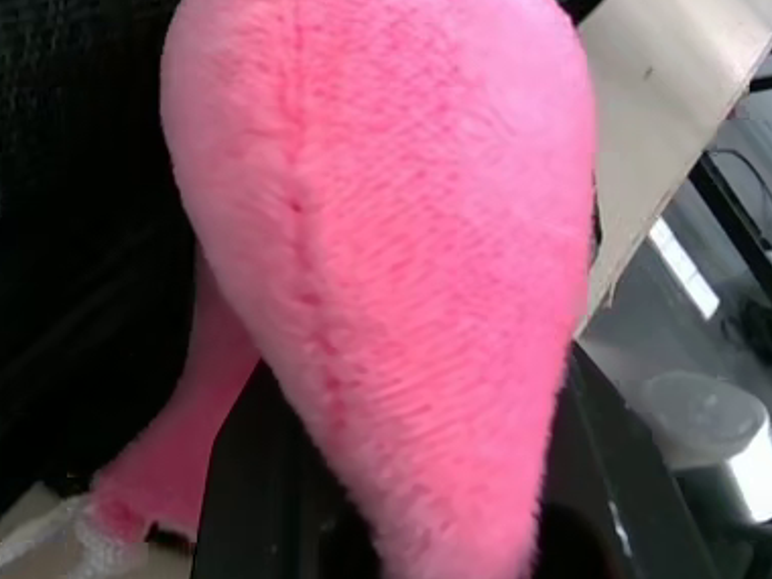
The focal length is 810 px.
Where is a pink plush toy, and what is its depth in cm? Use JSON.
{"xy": [378, 102], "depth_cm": 5.7}
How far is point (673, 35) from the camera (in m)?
0.346
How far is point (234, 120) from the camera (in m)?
0.057
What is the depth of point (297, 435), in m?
0.063
